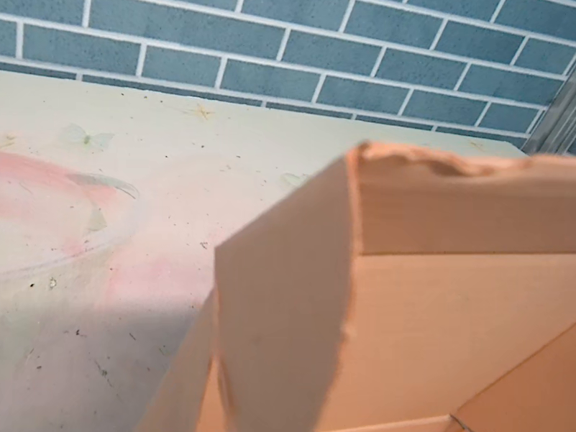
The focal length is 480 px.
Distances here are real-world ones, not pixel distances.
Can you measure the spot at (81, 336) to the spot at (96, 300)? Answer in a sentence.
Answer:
They're about 2.5 cm apart.
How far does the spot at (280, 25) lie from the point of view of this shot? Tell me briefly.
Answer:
Roughly 54.7 cm from the viewpoint.
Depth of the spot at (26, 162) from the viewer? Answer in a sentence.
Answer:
The spot at (26, 162) sits about 32.0 cm away.
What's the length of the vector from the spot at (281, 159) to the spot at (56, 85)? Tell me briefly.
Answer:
Best guess: 22.6 cm.
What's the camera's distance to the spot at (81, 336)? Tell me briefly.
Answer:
Looks like 23.8 cm.
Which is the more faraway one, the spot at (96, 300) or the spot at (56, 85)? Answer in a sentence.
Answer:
My answer is the spot at (56, 85).
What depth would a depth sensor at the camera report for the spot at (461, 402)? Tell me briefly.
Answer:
Close to 20.6 cm.
